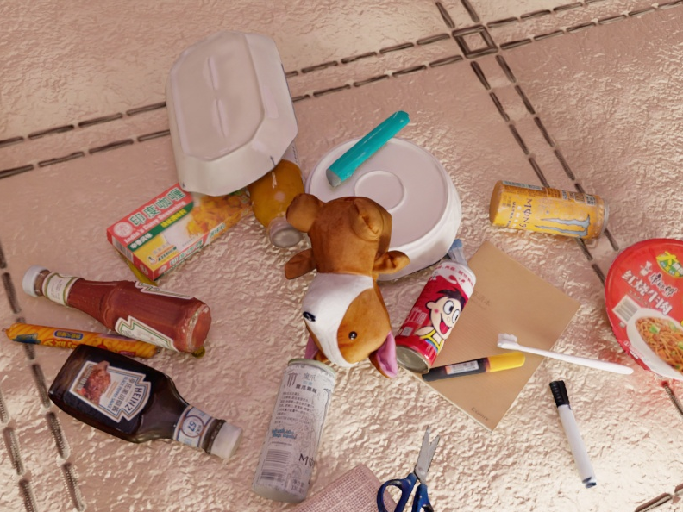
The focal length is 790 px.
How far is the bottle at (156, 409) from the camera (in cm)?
83.1
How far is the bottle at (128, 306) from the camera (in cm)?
85.8
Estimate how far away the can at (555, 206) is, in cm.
102.2
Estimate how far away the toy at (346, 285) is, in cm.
86.3
